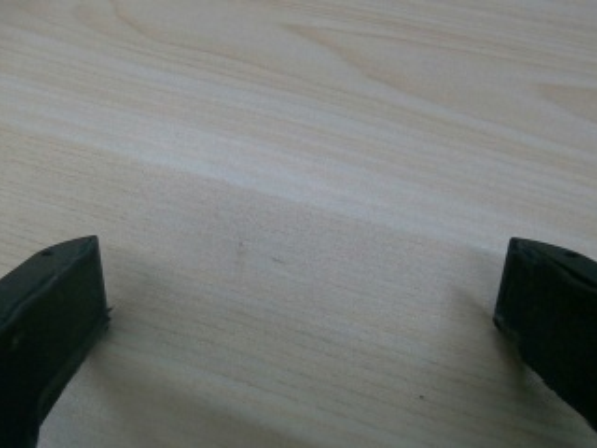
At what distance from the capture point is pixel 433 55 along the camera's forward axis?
0.144 metres

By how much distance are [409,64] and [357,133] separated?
0.120 feet

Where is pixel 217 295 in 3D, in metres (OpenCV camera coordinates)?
(-0.020, 0.018, 0.100)

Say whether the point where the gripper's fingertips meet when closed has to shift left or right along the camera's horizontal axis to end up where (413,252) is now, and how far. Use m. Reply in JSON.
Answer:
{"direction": "right", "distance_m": 0.031}

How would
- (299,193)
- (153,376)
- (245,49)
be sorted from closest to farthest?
1. (153,376)
2. (299,193)
3. (245,49)

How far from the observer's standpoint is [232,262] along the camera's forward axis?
4.11 inches

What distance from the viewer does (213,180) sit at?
0.377 ft

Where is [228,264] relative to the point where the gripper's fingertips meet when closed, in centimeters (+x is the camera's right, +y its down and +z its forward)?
(-1.7, 0.4, -0.9)

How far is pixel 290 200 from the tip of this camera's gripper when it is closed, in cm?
1.3

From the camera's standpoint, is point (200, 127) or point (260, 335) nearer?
point (260, 335)

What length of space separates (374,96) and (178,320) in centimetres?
9.2

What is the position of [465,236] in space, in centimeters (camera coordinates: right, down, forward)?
(4.5, 0.3, 11.3)

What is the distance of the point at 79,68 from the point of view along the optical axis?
0.431ft

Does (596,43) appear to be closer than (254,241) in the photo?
No

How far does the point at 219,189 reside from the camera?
0.373 feet

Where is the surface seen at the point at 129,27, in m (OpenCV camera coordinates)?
(-0.061, -0.072, 0.142)

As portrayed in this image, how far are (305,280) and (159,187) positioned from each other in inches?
1.92

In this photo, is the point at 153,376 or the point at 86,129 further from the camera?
the point at 86,129

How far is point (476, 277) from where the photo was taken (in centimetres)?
10.8

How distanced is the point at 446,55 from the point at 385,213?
2.72 inches

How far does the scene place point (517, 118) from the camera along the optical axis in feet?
0.437

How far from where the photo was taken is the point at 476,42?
148 mm

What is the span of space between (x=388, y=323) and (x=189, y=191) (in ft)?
0.209

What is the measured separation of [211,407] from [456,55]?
136 millimetres

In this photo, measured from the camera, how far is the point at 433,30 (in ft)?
0.492

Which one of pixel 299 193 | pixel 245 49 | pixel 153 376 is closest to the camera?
pixel 153 376

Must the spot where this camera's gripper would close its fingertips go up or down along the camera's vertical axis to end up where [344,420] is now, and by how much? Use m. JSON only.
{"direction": "down", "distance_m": 0.037}
